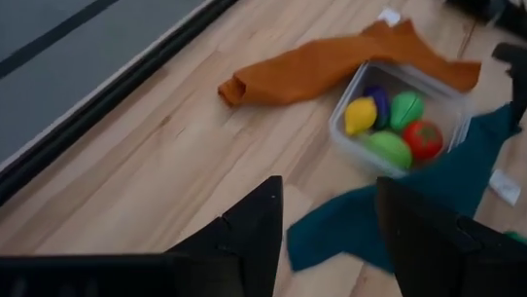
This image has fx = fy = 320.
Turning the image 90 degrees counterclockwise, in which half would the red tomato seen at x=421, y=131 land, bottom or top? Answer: top
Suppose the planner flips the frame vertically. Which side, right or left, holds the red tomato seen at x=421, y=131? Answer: right
